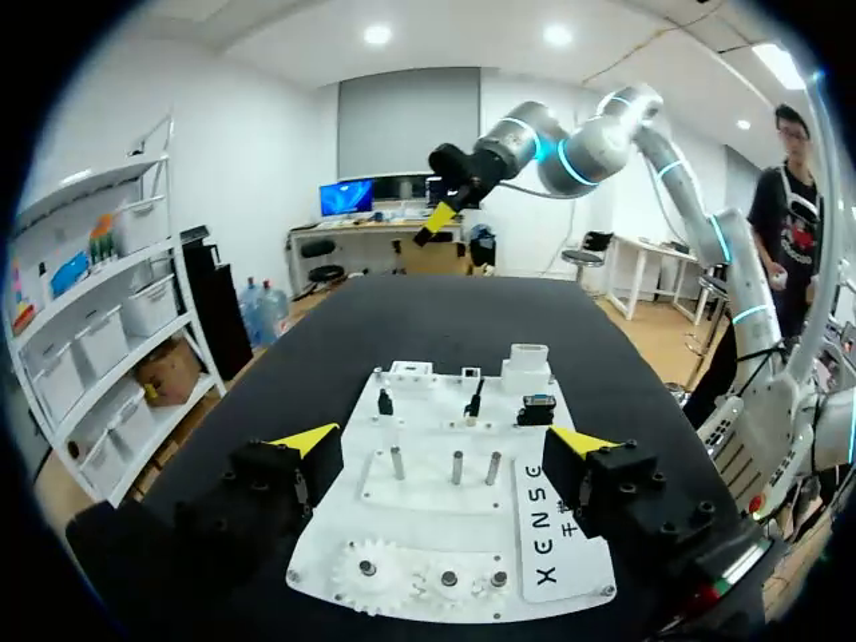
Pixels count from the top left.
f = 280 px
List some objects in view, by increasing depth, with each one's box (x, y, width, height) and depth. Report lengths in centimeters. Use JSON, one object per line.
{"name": "white assembly board", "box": [286, 346, 331, 277], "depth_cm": 19.3}
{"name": "black cable connector", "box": [464, 377, 22, 40], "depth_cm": 27.3}
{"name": "black cable connector", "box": [377, 389, 16, 27], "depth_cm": 28.0}
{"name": "black office chair", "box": [562, 231, 52, 51], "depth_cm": 179.5}
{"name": "black office chair", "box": [293, 239, 52, 62], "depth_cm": 194.5}
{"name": "computer monitor", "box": [320, 179, 53, 38], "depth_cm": 258.4}

